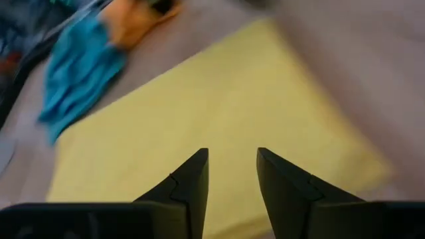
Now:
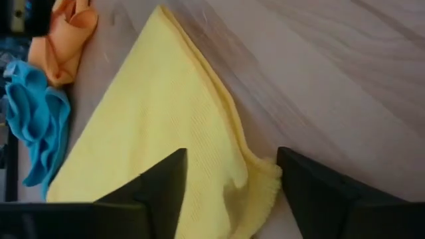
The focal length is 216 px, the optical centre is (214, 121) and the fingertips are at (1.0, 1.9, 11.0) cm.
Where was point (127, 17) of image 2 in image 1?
[214, 19]
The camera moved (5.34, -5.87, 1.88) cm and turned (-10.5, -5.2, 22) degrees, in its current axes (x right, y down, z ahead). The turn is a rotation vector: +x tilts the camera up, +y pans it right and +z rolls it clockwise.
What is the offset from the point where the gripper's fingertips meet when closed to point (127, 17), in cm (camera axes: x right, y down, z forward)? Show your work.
Same point in image 1: (214, 19)
Lens distortion: small
Without the rotation = (214, 19) rotated by (10.5, 5.2, -22) degrees = (184, -28)
Disparity in x = 184 - 127 = 57 px
Pixels from centre = 184 - 214 = -30 px
Depth = (focal length * move right - pixels from centre * move ahead) / disparity = (216 * 5.34 - (-30) * 1.88) / 57 = (1153.44 - (-56.4)) / 57 = 1209.84 / 57 = 21.2 cm
Right of the camera: about -8.6 cm
Down from the camera: about -10.4 cm
From the fingertips = (right, down, depth) - fingertips = (-8.6, -10.4, 21.2) - (1.0, 1.9, 11.0) = (-9.6, -12.3, 10.2) cm
Is that point where the fingertips would close? no
